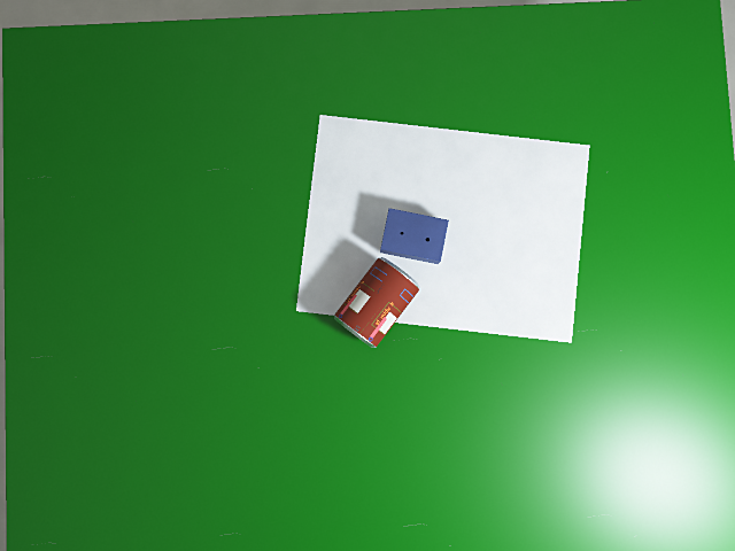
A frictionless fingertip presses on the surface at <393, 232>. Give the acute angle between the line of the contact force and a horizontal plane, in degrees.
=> about 90 degrees
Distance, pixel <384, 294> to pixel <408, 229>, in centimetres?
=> about 10 cm
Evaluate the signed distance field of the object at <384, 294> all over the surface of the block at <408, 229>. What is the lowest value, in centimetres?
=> about 1 cm
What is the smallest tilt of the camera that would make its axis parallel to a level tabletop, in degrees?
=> about 85 degrees
